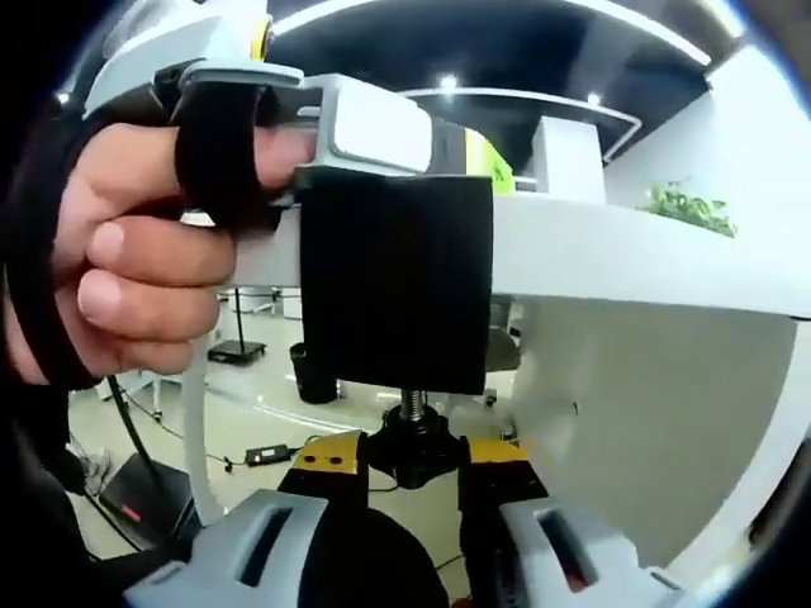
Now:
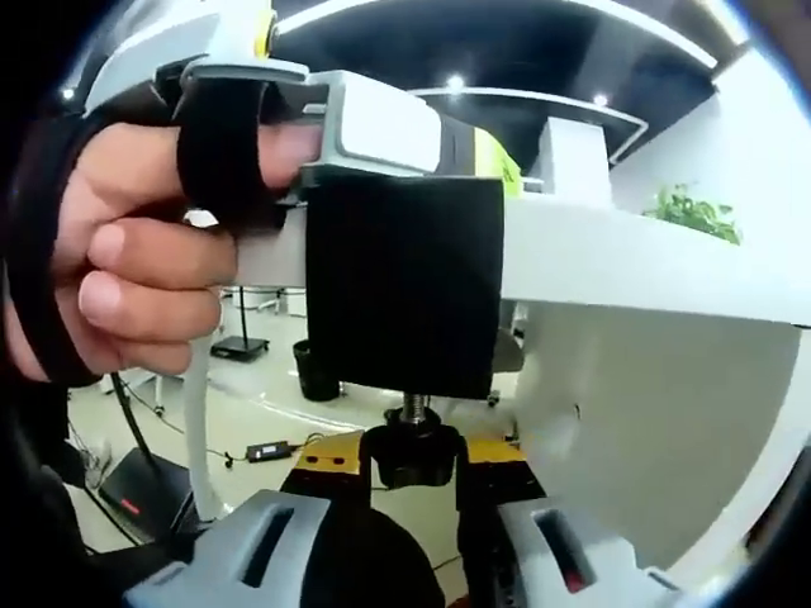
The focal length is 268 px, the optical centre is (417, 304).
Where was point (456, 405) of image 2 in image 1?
[455, 406]
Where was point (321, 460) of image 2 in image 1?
[318, 460]
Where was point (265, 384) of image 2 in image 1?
[262, 388]
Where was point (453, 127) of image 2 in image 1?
[443, 128]
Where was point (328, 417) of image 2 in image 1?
[326, 419]
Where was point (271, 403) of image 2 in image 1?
[269, 406]
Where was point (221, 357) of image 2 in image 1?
[217, 362]
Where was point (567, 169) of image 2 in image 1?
[560, 167]
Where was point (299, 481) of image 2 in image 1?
[296, 481]
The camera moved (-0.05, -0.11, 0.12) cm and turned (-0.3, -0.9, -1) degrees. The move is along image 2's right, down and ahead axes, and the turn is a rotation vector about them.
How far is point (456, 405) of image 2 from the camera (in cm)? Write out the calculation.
Match in image 1: (455, 406)
Lens distortion: small
Corrected for the turn = (455, 406) rotated by (0.3, 0.9, 1) degrees = (457, 405)
Shift in x = 457 − 456 = 1 px, too small to triangulate
Estimated depth ≈ 124.0 cm
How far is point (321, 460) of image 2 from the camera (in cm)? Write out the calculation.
Match in image 1: (318, 460)
Lens distortion: too large to triangulate
Estimated depth ≈ 7.6 cm
